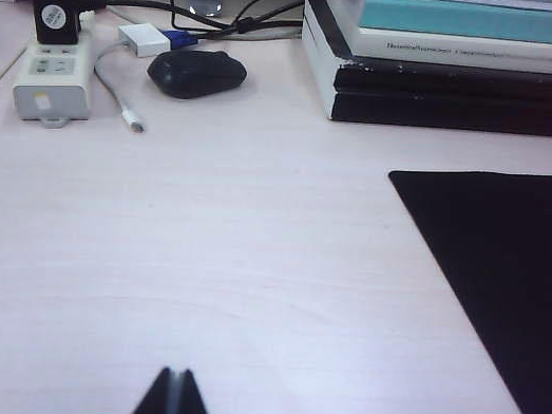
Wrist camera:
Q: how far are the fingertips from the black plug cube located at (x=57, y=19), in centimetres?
40.5

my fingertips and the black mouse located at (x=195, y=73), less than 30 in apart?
yes

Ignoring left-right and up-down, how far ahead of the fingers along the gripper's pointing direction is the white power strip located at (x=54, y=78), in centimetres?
31.2

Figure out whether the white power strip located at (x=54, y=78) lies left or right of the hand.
left

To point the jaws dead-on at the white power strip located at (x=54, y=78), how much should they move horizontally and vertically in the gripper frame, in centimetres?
left: 12.9; down: 3.3

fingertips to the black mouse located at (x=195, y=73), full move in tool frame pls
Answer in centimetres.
left: 2.0; down: 4.4; forward: 37.0

